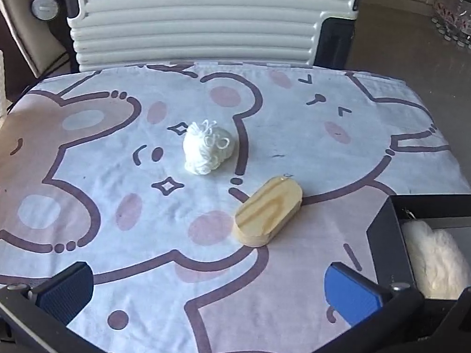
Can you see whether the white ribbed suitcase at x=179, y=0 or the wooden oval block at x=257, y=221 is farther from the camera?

white ribbed suitcase

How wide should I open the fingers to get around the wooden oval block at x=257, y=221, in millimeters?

48

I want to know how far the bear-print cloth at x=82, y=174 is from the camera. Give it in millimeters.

428

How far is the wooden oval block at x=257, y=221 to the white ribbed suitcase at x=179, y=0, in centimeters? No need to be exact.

36

